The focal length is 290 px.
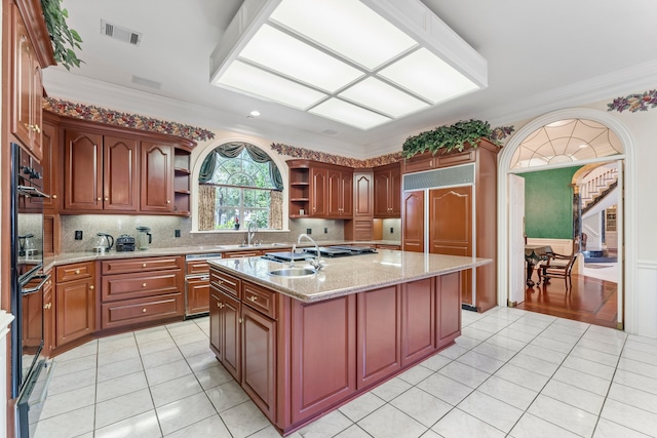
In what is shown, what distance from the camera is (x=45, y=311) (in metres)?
2.52

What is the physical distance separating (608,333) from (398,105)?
3522 mm

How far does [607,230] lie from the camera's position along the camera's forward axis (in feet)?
33.7

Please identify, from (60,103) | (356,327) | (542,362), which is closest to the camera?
(356,327)

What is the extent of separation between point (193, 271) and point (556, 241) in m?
9.08

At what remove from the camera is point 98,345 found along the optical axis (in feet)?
10.0

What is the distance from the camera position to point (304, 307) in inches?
70.2

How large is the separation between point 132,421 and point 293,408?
3.53ft

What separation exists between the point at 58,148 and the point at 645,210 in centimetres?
655

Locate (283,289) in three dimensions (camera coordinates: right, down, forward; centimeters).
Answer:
(-25, 40, 165)

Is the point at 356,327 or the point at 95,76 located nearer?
the point at 356,327

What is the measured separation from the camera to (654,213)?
3.24 meters

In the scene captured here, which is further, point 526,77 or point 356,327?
point 526,77

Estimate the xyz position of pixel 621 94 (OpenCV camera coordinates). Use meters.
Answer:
(3.44, -1.46, 3.42)

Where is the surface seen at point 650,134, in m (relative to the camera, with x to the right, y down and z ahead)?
(3.61, -0.94, 3.27)

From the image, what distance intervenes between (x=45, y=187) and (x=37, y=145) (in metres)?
1.48

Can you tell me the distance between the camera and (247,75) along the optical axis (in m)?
2.44

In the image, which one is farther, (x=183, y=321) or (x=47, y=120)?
(x=183, y=321)

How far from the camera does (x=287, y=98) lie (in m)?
2.82

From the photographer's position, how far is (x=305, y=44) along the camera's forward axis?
2.06m

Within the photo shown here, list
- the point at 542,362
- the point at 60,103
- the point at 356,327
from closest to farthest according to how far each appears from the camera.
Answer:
the point at 356,327 < the point at 542,362 < the point at 60,103

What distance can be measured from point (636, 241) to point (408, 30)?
365 cm

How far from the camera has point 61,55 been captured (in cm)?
202
